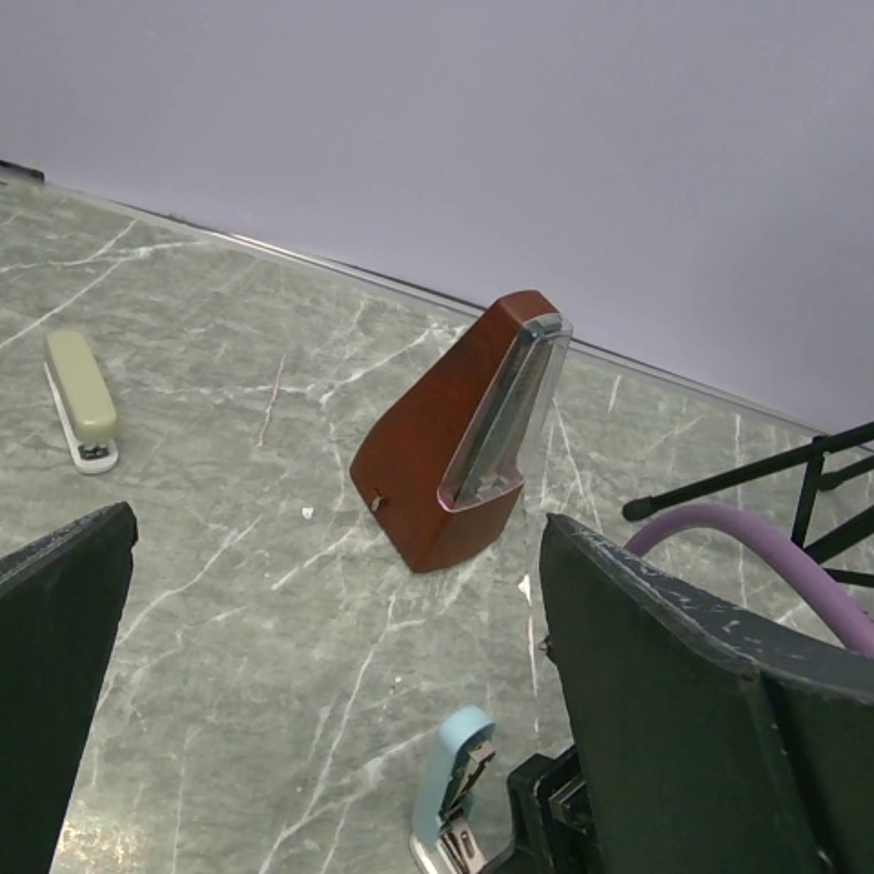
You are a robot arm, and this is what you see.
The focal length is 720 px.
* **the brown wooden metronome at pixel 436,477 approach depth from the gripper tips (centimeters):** 20.6
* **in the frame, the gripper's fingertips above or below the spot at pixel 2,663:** above
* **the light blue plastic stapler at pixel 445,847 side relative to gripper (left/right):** right
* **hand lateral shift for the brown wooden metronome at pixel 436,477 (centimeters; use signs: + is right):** +5.2
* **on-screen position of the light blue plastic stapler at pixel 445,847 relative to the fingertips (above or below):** below
